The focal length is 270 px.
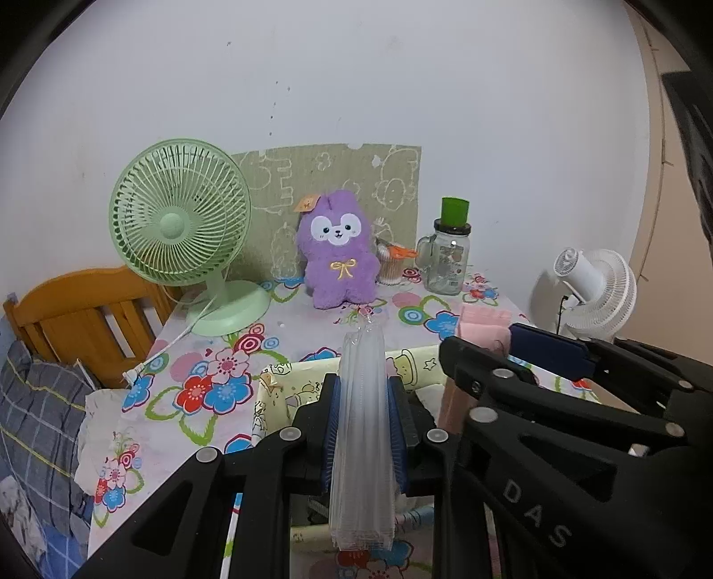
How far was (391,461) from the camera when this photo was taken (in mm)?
80

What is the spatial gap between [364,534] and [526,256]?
81.8 cm

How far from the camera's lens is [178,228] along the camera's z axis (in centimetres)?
27.8

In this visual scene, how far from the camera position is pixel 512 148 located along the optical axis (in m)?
0.503

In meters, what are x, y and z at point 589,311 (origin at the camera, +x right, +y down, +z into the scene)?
(0.634, -0.001, 0.562)

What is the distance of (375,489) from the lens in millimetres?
72

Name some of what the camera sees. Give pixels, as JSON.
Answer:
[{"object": "slim clear plastic packet", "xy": [363, 427]}]

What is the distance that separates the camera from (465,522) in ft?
0.136

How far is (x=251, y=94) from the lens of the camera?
1.195 feet

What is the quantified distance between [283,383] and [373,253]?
1.065 feet

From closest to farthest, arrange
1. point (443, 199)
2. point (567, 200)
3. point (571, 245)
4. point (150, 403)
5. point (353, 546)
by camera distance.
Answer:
1. point (353, 546)
2. point (150, 403)
3. point (443, 199)
4. point (567, 200)
5. point (571, 245)

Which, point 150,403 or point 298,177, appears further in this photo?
point 298,177

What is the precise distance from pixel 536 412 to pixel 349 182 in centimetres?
53.5

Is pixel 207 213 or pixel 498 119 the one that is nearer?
pixel 207 213

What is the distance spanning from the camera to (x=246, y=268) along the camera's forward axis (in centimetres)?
56.1

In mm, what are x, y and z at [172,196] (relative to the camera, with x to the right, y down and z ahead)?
(-232, -142, 260)

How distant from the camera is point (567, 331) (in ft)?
2.168

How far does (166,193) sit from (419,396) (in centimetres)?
37.9
